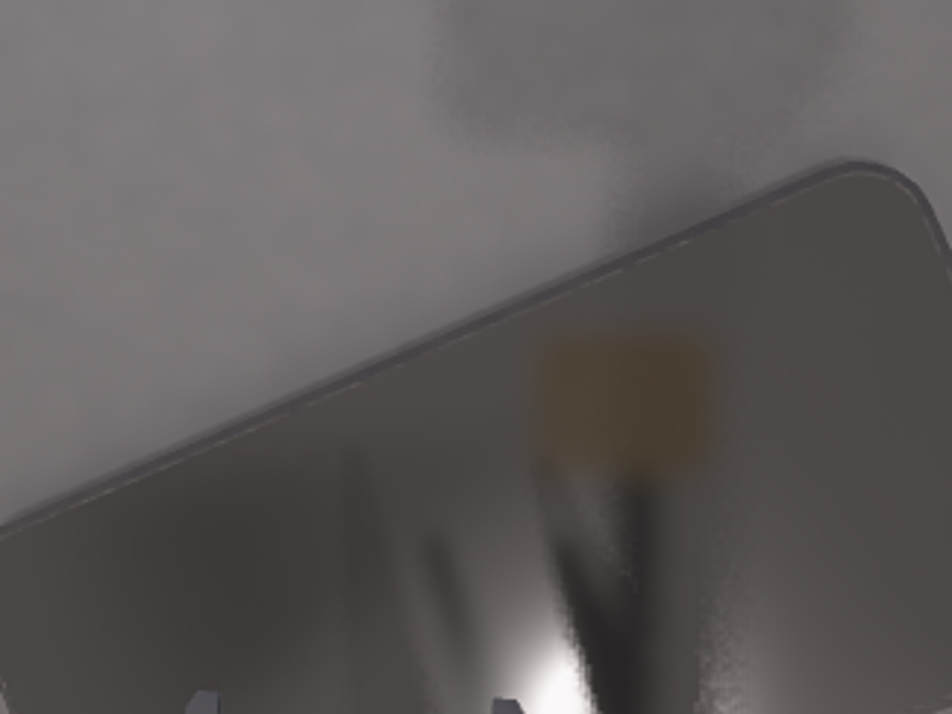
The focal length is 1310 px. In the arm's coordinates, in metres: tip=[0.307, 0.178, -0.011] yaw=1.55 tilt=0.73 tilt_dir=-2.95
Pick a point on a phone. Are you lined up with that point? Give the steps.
Phone: at (550, 539)
Spot straight below the gripper: (452, 593)
Gap right in the picture: about 0.013 m
Gap up in the picture: about 0.008 m
Picture right, in the arm's axes = (cos(yaw), sin(yaw)) = (cos(1.55), sin(1.55)) = (0.021, 1.000)
Picture up, in the arm's axes = (-sin(yaw), cos(yaw)) = (-1.000, 0.021)
Move = gap right * picture right + gap up * picture up = 0.013 * (0.021, 1.000) + 0.008 * (-1.000, 0.021) = (-0.008, 0.013) m
Goal = tip + move = (0.307, 0.178) + (-0.008, 0.013) = (0.299, 0.191) m
Length of the move = sqrt((-0.008)^2 + 0.013^2) = 0.015 m
Lined up (within 0.02 m)? 0.015 < 0.02, so yes
